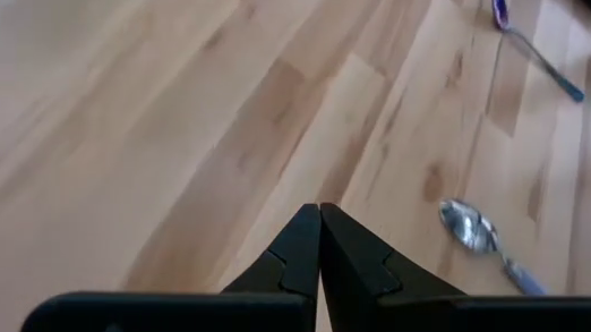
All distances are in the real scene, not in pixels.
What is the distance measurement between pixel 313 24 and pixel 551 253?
0.921ft

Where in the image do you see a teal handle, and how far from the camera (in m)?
(571, 90), 0.416 m

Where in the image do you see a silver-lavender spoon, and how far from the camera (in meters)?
[479,237], 0.287 meters

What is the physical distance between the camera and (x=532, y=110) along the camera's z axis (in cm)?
37.3

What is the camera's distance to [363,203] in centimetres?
25.2

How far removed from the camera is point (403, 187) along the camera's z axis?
0.271 meters

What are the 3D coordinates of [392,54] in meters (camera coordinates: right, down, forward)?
(0.081, -0.093, 0.307)

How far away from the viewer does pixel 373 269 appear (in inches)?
2.65

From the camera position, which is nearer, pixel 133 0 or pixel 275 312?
pixel 275 312

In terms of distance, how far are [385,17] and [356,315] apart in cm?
30.0

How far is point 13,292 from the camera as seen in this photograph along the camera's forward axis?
158mm

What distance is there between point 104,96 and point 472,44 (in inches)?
13.16

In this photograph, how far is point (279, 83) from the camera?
0.820 feet

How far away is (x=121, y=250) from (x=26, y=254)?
1.57 inches

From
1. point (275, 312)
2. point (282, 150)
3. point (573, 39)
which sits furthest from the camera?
point (573, 39)

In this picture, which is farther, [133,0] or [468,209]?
[468,209]

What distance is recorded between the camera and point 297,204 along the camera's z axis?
23.0cm

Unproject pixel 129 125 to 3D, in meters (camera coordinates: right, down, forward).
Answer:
(-0.091, -0.022, 0.199)

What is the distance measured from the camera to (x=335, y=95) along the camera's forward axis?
26.8cm
